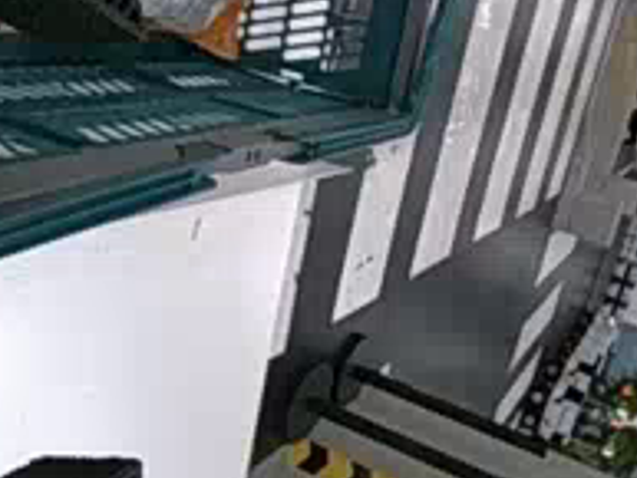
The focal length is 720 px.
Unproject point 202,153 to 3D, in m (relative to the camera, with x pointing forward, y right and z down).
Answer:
(0.281, -0.043, -0.033)

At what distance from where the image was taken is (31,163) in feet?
0.80

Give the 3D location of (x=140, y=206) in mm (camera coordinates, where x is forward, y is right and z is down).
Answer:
(247, -58, -11)

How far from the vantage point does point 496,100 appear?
12.018ft

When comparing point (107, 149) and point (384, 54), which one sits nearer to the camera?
point (107, 149)

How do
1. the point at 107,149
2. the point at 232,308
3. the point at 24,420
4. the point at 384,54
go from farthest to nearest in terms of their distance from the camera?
the point at 232,308 → the point at 24,420 → the point at 384,54 → the point at 107,149

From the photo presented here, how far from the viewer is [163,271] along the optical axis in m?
0.52

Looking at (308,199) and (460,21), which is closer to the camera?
(308,199)

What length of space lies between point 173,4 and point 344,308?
98.52 inches

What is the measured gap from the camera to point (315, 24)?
0.43 m

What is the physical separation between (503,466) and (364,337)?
2.666 ft

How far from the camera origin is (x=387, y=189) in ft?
9.20

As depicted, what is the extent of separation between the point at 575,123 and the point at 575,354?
5.56 meters

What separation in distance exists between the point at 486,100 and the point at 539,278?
379.8 cm

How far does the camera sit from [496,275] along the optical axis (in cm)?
508.0

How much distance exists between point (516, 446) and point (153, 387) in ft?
8.22

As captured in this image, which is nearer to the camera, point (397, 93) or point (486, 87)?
point (397, 93)

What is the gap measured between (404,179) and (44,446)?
2.51 m

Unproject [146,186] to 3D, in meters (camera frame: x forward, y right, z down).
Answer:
(0.250, -0.056, -0.018)

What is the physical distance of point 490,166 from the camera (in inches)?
155.24

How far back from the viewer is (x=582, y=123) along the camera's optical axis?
609.8 cm

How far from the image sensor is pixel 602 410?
10344 millimetres

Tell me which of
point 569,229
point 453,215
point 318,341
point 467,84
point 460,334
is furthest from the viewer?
point 569,229
